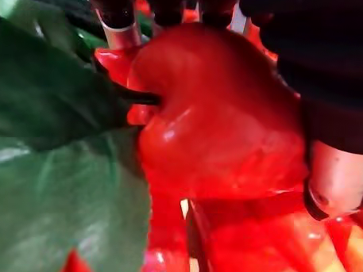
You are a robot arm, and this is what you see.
Of point (x=275, y=266) and point (x=122, y=160), the one in front from the camera's view is point (x=122, y=160).
The depth of point (x=324, y=190) is 8 cm.
The red vegetable seen at (x=217, y=124) has a depth from the camera of 7 cm.
The distance from the camera to point (x=105, y=193) comes out to 7 cm.
